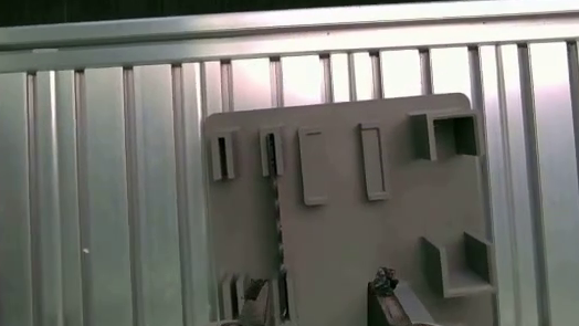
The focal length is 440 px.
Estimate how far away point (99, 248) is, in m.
0.343
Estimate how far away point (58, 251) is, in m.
0.343
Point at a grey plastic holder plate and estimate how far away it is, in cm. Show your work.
Location: (380, 189)
Endpoints: (214, 246), (485, 222)
Apparent size = √((485 − 214)² + (246 − 222)²) = 272 px
Physical size ≈ 21.0 cm
Distance from the camera = focal length × physical size ÷ apparent size = 440 × 21.0 ÷ 272 = 34.0 cm
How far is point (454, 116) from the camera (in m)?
0.306
